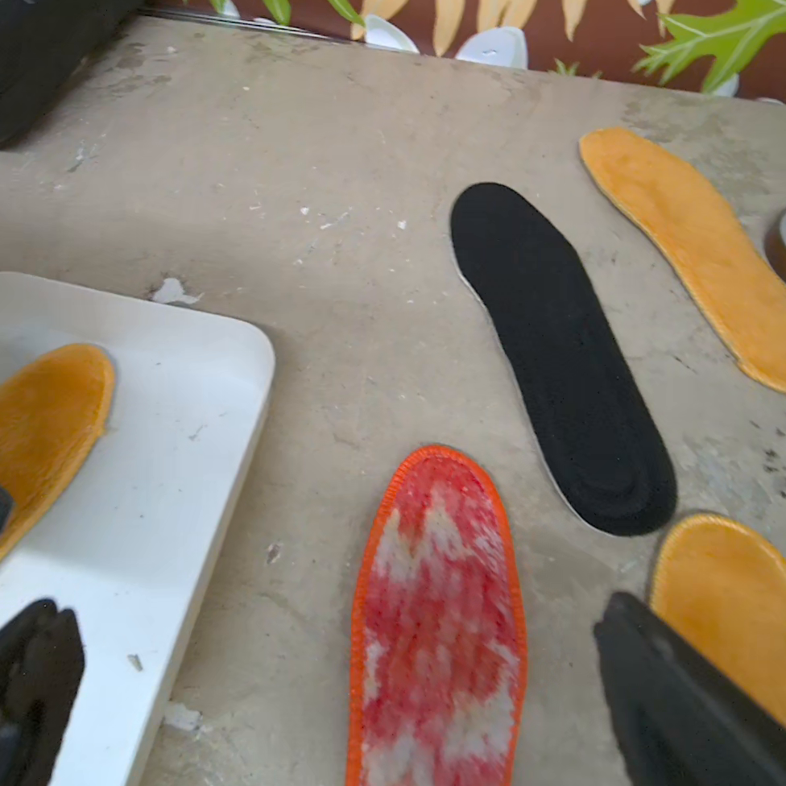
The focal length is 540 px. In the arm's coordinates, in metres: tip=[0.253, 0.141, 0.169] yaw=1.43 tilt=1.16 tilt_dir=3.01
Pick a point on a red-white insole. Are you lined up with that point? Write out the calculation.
Red-white insole: at (438, 614)
Spot straight below the gripper: (341, 726)
Error right in the picture ≈ 0.042 m
Error up in the picture ≈ 0.037 m
Picture right, in the arm's axes = (cos(yaw), sin(yaw)) = (cos(1.43), sin(1.43)) = (0.140, 0.990)
Picture up, in the arm's axes = (-sin(yaw), cos(yaw)) = (-0.990, 0.140)
Move = error right × picture right + error up × picture up = 0.042 × (0.140, 0.990) + 0.037 × (-0.990, 0.140) = (-0.031, 0.047) m
New position = tip + move = (0.253, 0.141) + (-0.031, 0.047) = (0.222, 0.188) m
Distance to move = √((-0.031)² + 0.047²) = 0.056 m
Lined up (within 0.02 m)? 0.056 ≥ 0.02, so no
